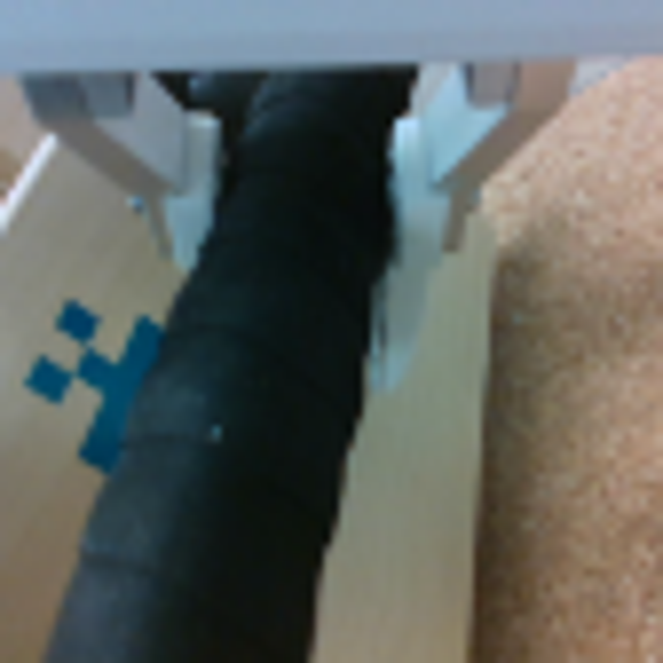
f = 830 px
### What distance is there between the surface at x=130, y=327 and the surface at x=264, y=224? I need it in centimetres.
approximately 3.5 cm

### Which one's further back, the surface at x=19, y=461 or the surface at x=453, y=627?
the surface at x=453, y=627

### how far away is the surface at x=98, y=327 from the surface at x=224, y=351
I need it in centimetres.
approximately 3.4 cm

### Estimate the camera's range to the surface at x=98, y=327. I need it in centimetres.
approximately 15.8 cm

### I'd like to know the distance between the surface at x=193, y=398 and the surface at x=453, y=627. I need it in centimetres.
approximately 14.0 cm

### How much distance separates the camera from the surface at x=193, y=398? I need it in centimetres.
approximately 13.2 cm

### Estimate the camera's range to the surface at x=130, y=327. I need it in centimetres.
approximately 16.3 cm

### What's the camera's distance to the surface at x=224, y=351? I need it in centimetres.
approximately 13.7 cm

